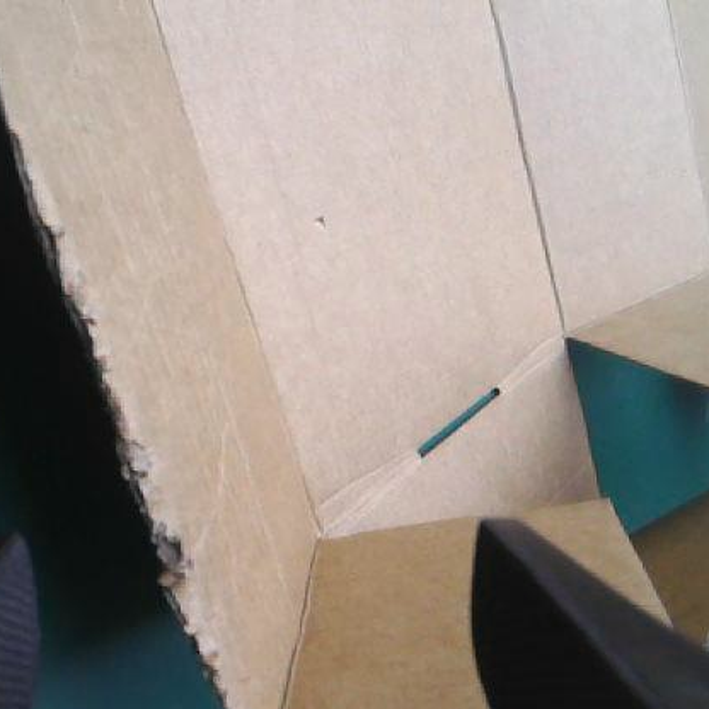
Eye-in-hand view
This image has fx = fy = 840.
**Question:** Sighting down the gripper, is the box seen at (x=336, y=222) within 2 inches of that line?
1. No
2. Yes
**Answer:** 2. Yes

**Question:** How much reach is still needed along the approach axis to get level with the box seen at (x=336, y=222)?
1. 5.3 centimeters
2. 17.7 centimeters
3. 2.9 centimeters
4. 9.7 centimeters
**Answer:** 2. 17.7 centimeters

